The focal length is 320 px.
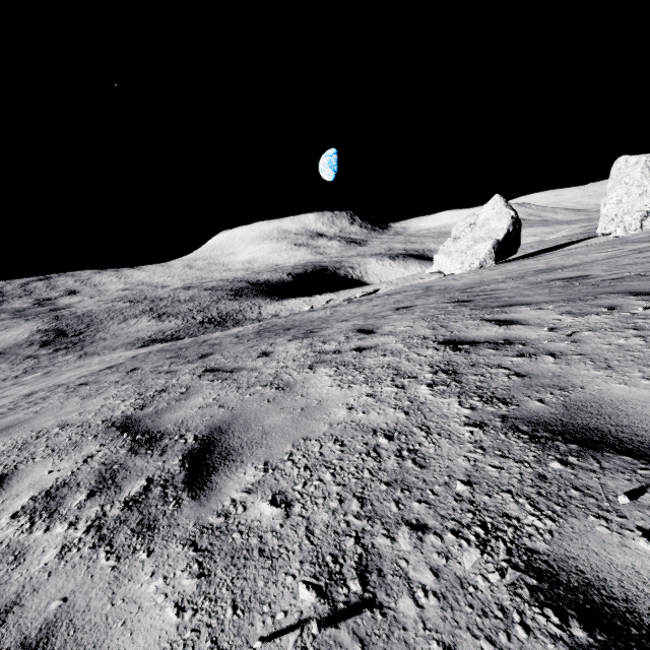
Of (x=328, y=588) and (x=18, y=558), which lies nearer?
(x=328, y=588)

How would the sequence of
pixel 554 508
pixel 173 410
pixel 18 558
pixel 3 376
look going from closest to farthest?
1. pixel 554 508
2. pixel 18 558
3. pixel 173 410
4. pixel 3 376

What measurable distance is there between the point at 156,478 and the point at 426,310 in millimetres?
6140

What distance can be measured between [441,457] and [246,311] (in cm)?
6869

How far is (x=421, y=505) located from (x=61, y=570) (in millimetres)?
1846

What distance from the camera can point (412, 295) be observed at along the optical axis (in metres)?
15.2

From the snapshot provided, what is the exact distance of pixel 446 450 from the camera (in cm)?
198

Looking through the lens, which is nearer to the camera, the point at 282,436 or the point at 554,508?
the point at 554,508

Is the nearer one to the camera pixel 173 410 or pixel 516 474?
pixel 516 474

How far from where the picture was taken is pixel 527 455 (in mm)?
1798

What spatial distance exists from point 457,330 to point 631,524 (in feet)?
11.2

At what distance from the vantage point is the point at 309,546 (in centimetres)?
147

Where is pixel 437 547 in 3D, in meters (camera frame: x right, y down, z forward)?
(0.47, 0.93, 1.35)

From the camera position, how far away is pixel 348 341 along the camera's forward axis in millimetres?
5512

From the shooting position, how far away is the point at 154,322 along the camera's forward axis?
223 feet

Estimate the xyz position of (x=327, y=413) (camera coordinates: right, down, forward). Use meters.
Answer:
(0.02, 0.78, 2.84)

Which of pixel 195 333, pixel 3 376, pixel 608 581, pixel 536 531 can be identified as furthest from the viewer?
pixel 195 333

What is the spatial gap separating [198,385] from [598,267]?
10010 millimetres

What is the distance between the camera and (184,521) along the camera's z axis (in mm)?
1814

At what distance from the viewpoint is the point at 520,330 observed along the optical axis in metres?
4.04

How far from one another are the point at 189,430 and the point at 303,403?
1108mm

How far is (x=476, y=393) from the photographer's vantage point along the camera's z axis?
2623 mm

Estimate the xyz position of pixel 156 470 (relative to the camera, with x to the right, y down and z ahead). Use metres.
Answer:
(-1.27, 1.10, 2.45)
